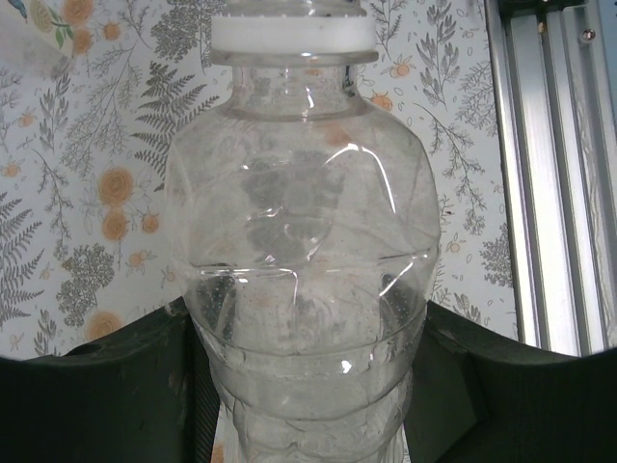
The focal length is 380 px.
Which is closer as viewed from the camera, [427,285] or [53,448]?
[53,448]

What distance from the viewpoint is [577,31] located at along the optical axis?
1.077ft

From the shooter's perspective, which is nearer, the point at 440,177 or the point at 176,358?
the point at 176,358

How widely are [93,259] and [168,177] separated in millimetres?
114

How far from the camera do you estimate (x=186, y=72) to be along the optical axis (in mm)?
388

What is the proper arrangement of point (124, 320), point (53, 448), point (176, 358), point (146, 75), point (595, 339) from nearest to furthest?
point (53, 448)
point (176, 358)
point (595, 339)
point (124, 320)
point (146, 75)

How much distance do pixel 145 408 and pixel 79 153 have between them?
403 mm

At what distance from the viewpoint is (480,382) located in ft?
0.203

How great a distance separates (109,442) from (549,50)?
0.415 meters

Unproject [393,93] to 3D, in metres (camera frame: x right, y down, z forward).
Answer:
(0.083, -0.129, 0.349)

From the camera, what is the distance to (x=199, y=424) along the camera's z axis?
107 millimetres

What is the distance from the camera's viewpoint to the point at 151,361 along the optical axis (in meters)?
0.077

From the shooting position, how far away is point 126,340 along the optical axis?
0.082 metres

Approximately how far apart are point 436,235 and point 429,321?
0.252 meters

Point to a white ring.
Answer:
(291, 33)

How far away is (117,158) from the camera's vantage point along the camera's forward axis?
1.279 feet

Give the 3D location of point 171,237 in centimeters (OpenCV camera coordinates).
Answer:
(-13.1, 0.5, 36.9)

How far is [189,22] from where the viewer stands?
39.5 cm
